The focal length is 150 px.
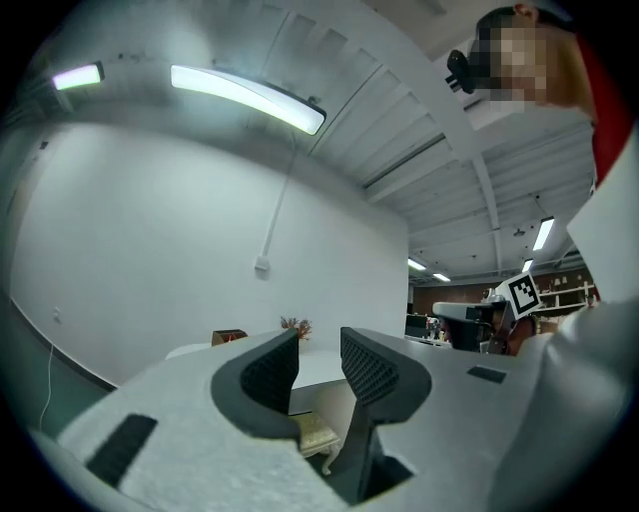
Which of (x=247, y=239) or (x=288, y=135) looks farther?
(x=288, y=135)

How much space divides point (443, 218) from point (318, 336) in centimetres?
268.8

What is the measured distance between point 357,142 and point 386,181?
1.956 ft

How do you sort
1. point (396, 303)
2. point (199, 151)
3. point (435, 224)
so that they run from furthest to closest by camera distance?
point (435, 224)
point (396, 303)
point (199, 151)

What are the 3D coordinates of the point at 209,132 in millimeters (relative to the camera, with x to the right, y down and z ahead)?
(-1073, -1193, 1040)

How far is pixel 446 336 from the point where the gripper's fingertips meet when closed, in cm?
27.2

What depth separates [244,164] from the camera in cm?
117.8

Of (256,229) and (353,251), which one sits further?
(353,251)

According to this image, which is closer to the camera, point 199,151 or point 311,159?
point 199,151

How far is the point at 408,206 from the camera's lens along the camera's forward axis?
2096mm

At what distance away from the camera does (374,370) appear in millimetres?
69

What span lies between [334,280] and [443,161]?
1575 mm

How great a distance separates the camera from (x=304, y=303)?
121.7 cm

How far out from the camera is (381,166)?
1.539 m

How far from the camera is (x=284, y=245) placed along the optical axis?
1233 mm

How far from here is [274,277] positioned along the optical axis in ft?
3.747

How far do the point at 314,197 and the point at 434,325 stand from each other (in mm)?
3936

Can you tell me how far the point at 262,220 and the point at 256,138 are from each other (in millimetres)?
956

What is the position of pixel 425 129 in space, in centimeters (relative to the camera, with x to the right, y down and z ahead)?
(98.3, -113.9, 96.4)

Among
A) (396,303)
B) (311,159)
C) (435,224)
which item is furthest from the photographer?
(435,224)

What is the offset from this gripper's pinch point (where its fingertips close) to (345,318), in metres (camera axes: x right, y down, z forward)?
(0.261, 0.579, 1.279)

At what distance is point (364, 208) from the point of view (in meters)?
1.847

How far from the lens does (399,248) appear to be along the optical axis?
6.795 ft

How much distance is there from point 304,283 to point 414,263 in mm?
3008

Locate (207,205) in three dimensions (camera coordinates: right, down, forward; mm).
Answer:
(-859, -374, 980)

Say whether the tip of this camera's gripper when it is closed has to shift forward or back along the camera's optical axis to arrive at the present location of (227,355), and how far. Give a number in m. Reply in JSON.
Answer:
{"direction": "back", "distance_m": 0.044}

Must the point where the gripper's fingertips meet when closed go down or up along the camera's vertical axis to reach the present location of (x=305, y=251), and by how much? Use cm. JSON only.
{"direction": "up", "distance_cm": 7.4}
